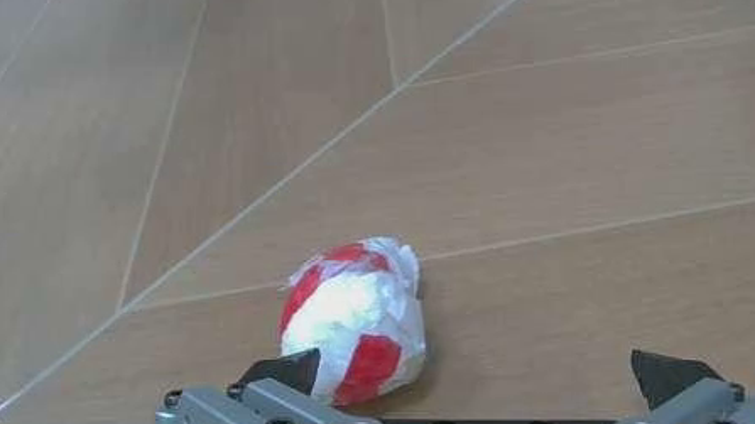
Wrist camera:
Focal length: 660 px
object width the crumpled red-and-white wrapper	2.1 in
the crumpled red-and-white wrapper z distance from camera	9.0 in
